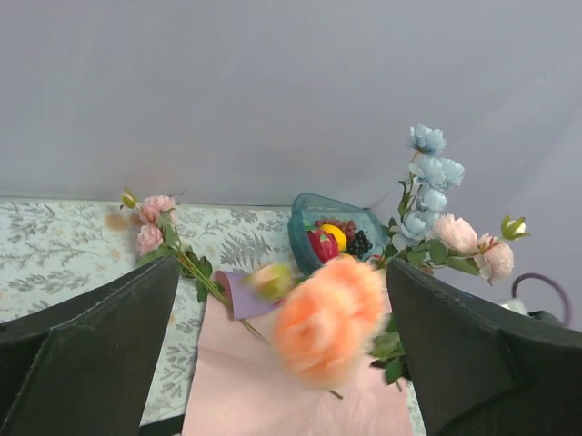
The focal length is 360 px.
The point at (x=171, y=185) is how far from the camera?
Around 73.6 cm.
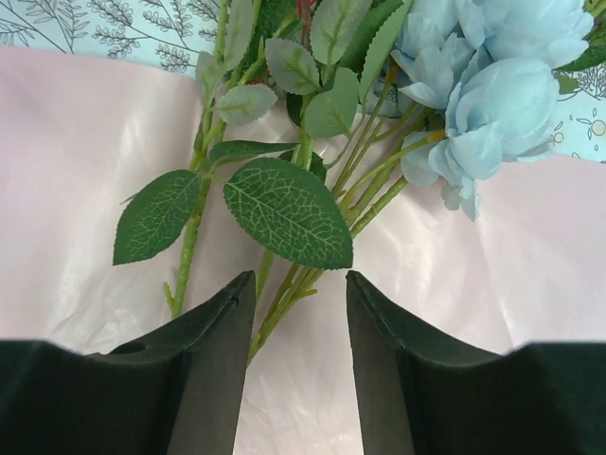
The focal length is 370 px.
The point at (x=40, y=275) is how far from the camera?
Around 19.9 cm.
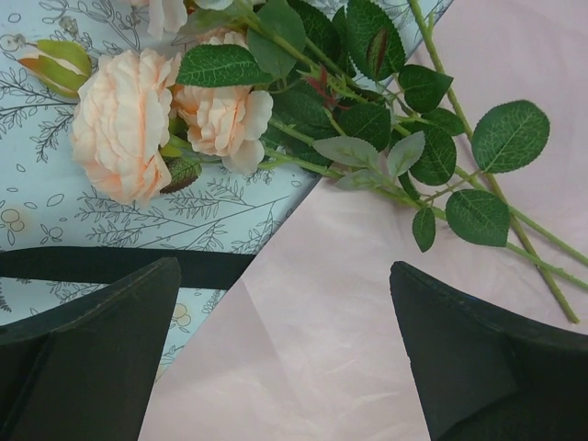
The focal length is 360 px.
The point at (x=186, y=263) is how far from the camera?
Around 23.2 cm.
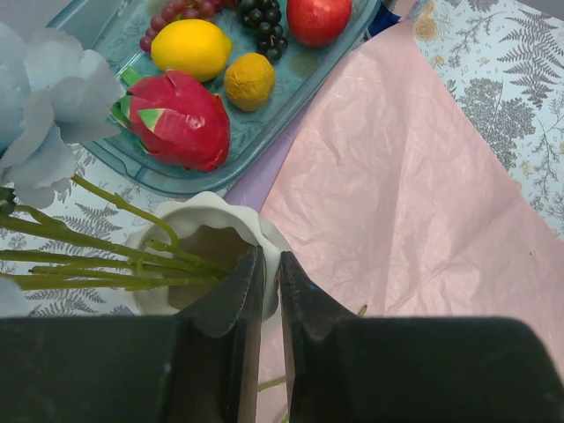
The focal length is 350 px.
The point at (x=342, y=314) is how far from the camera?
Around 8.0 cm.
